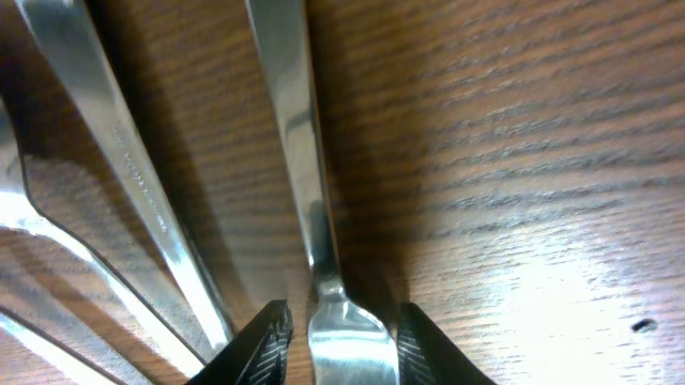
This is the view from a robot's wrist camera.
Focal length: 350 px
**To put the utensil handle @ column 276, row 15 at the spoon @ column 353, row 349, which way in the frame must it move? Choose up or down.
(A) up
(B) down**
(B) down

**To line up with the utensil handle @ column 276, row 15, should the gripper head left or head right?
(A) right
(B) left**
(B) left

